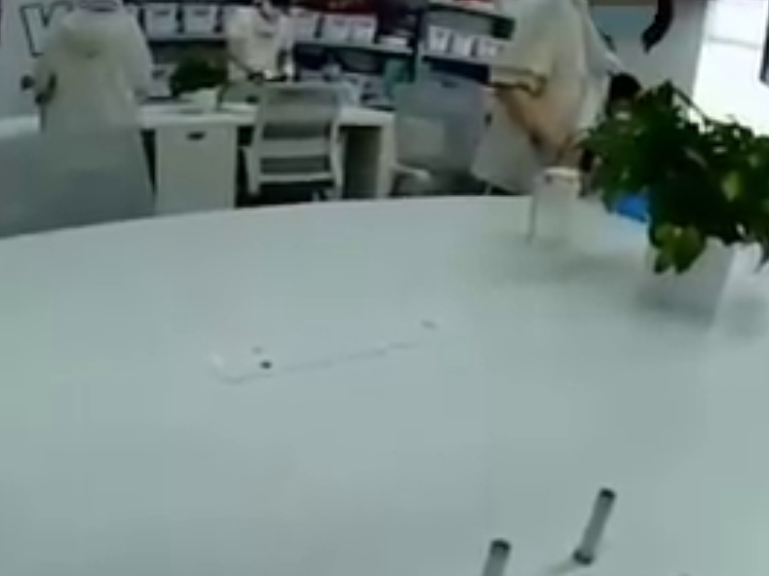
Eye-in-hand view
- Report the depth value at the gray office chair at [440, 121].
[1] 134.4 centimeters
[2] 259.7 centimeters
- [2]
